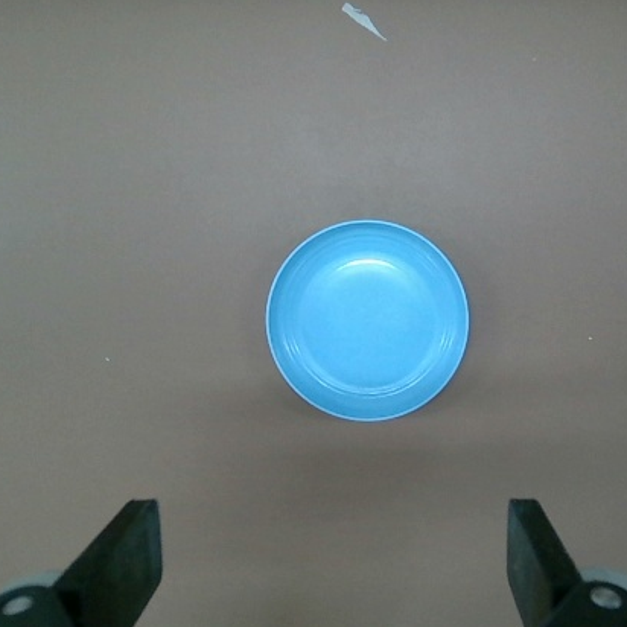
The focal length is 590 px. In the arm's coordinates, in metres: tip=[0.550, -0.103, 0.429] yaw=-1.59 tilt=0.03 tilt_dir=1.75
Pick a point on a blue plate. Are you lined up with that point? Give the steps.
Blue plate: at (366, 305)
Where the gripper would land: (374, 312)
Error right in the image ≈ -0.008 m
Error up in the image ≈ 0.007 m
Image right, in the arm's axes = (cos(yaw), sin(yaw)) = (cos(-1.59), sin(-1.59)) = (-0.019, -1.000)
Image up, in the arm's axes = (-sin(yaw), cos(yaw)) = (1.000, -0.019)
Move = error right · image right + error up · image up = -0.008 · (-0.019, -1.000) + 0.007 · (1.000, -0.019) = (0.007, 0.008) m
New position = tip + move = (0.550, -0.103) + (0.007, 0.008) = (0.557, -0.095) m
Distance to move = √(0.007² + 0.008²) = 0.011 m
Lined up (within 0.02 m)? 0.011 < 0.02, so yes
